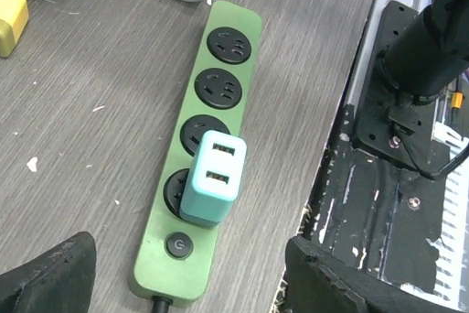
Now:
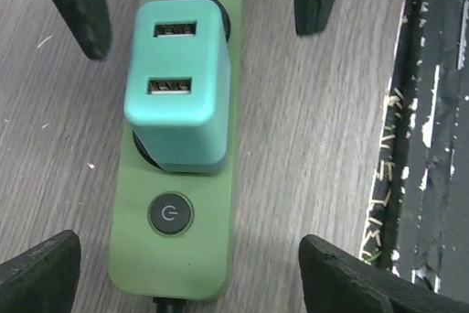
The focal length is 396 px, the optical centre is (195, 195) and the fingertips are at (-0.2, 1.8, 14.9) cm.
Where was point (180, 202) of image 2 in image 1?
[187, 239]
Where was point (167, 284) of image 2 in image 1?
[169, 286]
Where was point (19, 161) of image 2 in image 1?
[65, 185]
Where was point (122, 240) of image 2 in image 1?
[145, 254]
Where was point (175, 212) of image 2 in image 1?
[182, 245]
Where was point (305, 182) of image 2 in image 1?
[251, 247]
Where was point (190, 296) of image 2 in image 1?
[182, 296]
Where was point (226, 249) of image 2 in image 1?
[208, 273]
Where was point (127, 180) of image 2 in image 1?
[156, 219]
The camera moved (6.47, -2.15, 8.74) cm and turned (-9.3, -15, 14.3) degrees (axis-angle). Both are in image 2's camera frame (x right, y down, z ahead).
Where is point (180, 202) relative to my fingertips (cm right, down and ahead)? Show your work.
Same point in image 1: (187, 239)
Lens distortion: small
Without the rotation = (187, 239) rotated by (9.3, 15, -14.3) degrees = (295, 163)
Shift in x = 295 − 180 = 115 px
Pixels from centre = 295 − 195 = 100 px
Depth = (focal length × move right − pixels from centre × move ahead) / shift = (396 × 6.47 − 100 × 8.74) / 115 = (2562.12 − 874) / 115 = 1688.12 / 115 = 14.7 cm
Right of the camera = (x − centre x) × depth / focal length = (180 − 195) × 14.7 / 396 = -0.6 cm
Down from the camera = (y − centre y) × depth / focal length = (202 − 195) × 14.7 / 396 = 0.3 cm
Offset = (right, down, depth) − fingertips = (-0.6, 0.3, 14.7) − (-0.2, 1.8, 14.9) = (-0.4, -1.5, -0.2) cm
Is that point where the fingertips would close? maybe
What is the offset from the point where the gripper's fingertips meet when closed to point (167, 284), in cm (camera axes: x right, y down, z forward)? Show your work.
Same point in image 1: (169, 286)
Lens distortion: small
Without the rotation = (169, 286) rotated by (9.3, 15, -14.3) degrees = (288, 212)
Shift in x = 288 − 167 = 121 px
Pixels from centre = 288 − 195 = 93 px
Depth = (focal length × move right − pixels from centre × move ahead) / shift = (396 × 6.47 − 93 × 8.74) / 121 = (2562.12 − 812.82) / 121 = 1749.3 / 121 = 14.5 cm
Right of the camera = (x − centre x) × depth / focal length = (167 − 195) × 14.5 / 396 = -1.0 cm
Down from the camera = (y − centre y) × depth / focal length = (284 − 195) × 14.5 / 396 = 3.3 cm
Offset = (right, down, depth) − fingertips = (-1.0, 3.3, 14.5) − (-0.2, 1.8, 14.9) = (-0.8, 1.5, -0.4) cm
Is that point where the fingertips would close? yes
